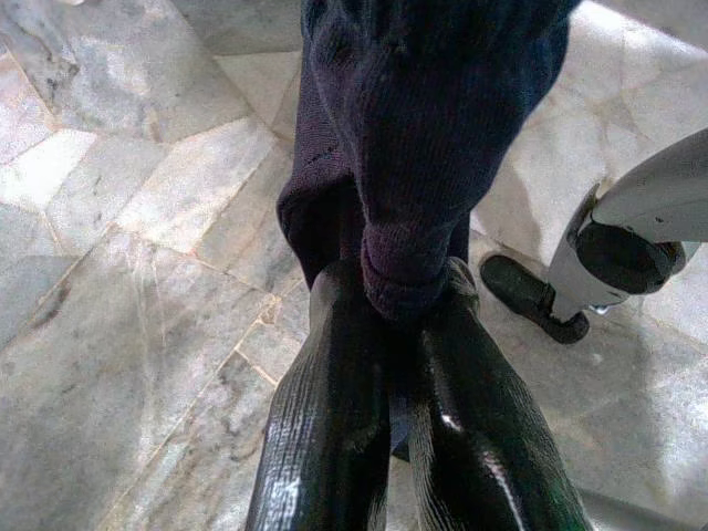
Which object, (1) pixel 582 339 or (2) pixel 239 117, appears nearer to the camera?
(1) pixel 582 339

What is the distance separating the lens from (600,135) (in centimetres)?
84.7

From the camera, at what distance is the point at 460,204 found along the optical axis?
0.200 ft

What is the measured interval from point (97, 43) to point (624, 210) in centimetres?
97.9

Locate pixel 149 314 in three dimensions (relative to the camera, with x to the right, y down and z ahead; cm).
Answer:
(-35.0, 8.5, 75.3)

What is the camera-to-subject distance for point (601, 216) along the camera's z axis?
1.310 ft

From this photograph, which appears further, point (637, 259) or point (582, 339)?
point (582, 339)

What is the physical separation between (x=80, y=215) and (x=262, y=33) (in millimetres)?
492

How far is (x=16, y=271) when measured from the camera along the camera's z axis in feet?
2.547

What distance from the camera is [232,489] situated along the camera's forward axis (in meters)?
0.693

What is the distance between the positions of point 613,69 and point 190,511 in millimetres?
1103

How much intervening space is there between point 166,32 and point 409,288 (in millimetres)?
1020

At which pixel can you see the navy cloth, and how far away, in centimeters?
[420, 133], 5.7 centimeters

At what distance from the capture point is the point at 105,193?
0.810m

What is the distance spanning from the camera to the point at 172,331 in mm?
746

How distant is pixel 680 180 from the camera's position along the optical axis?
1.005ft

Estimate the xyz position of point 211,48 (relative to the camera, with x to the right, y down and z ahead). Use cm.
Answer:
(-28.8, -42.8, 88.1)

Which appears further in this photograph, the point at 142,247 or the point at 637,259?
the point at 142,247
